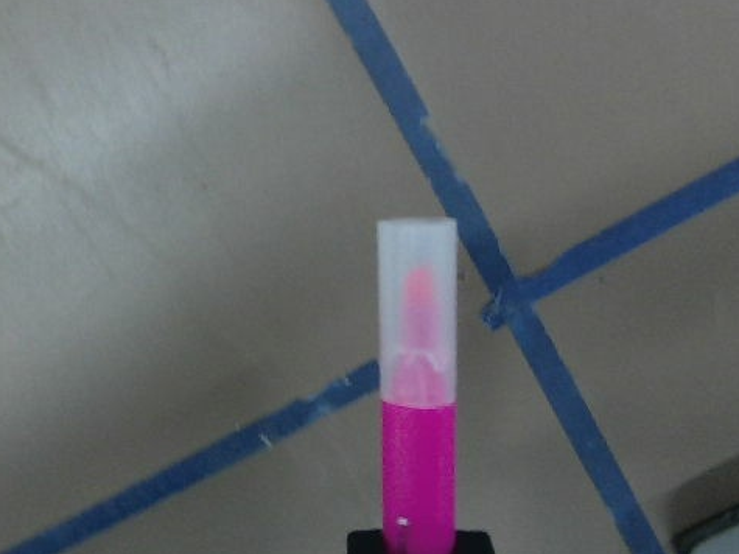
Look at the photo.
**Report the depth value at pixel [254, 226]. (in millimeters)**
roughly 232 millimeters

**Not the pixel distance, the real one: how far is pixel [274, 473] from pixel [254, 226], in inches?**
roughly 3.4 inches

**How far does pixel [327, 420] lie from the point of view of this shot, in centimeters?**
roughly 24.6 centimeters

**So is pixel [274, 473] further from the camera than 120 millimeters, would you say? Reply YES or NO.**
YES

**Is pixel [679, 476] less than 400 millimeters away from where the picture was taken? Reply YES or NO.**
YES

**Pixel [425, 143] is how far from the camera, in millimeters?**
roughly 227 millimeters

